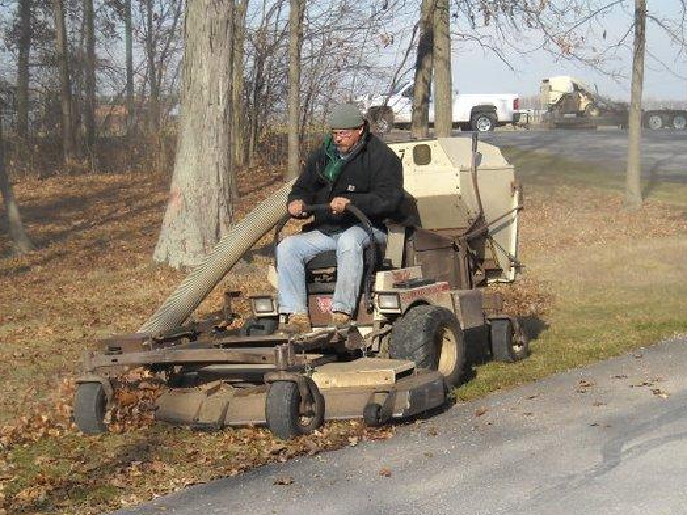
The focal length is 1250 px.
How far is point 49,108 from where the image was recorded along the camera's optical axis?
40.3 meters

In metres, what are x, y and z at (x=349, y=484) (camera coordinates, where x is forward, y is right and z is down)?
(7.32, 0.03, 1.33)

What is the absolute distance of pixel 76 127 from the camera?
38.1 meters

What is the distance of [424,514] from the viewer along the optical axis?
6.63m

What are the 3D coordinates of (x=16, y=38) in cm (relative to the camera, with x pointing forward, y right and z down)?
(3443, -897, -600)

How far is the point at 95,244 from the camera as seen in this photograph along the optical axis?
902 inches

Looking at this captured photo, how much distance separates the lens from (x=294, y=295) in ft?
31.5

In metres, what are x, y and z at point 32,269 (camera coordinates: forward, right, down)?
(19.79, -4.91, 0.19)

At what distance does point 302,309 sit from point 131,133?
1223 inches

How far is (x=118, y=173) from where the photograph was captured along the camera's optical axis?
35.3 meters

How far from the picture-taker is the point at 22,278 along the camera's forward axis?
18.8 m

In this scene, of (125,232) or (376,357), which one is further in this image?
(125,232)

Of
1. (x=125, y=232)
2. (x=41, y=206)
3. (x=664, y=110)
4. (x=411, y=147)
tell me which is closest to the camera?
(x=411, y=147)

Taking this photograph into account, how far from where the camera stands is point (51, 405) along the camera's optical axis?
10.3m

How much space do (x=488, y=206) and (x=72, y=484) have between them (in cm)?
522

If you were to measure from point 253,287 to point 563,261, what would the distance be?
5428 mm

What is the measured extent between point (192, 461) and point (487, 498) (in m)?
2.25

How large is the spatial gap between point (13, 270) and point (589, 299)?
30.6 ft

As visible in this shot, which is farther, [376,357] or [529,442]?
[376,357]

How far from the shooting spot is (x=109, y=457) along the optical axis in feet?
27.5

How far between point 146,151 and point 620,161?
13.5 metres

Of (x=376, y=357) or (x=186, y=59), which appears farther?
(x=186, y=59)

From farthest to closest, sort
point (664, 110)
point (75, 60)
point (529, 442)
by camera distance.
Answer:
1. point (664, 110)
2. point (75, 60)
3. point (529, 442)
